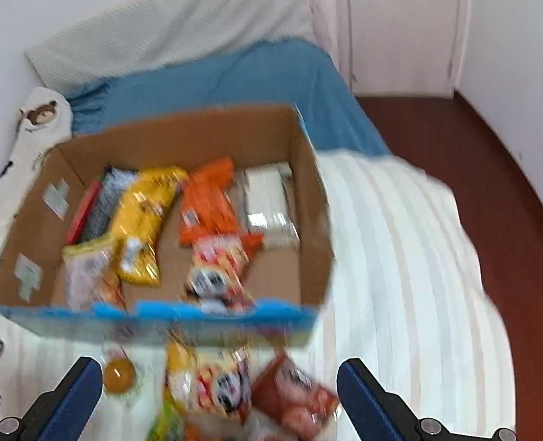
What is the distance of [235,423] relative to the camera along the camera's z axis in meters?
0.245

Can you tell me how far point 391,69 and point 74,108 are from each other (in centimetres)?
179.8

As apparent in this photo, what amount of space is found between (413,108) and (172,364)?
1.990 meters

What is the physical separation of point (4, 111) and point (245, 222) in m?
1.440

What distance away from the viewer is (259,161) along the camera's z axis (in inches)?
15.78

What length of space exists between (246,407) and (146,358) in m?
0.117

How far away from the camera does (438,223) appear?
0.372 m

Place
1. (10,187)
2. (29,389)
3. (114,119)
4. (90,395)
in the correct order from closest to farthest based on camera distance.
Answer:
(90,395), (29,389), (10,187), (114,119)

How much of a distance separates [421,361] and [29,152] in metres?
1.427

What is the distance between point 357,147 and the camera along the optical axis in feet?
2.850

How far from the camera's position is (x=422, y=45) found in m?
1.520

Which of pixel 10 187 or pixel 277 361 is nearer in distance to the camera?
pixel 277 361

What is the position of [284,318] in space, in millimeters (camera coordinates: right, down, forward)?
(10, 66, 206)

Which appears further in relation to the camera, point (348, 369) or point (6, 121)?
point (6, 121)

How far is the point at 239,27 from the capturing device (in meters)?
1.311

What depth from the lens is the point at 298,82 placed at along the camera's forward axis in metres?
1.113

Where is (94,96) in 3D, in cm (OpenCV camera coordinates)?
(-83.9, -66.7, 128.9)

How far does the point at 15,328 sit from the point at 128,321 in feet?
0.836

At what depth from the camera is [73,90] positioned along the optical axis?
1323mm

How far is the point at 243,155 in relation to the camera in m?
0.393

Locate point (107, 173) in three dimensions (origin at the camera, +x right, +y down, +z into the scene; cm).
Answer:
(-21.5, -7.0, 37.2)

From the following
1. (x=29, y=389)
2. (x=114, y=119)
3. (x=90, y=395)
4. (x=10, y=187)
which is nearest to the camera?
(x=90, y=395)

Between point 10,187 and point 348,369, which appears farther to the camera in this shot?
point 10,187
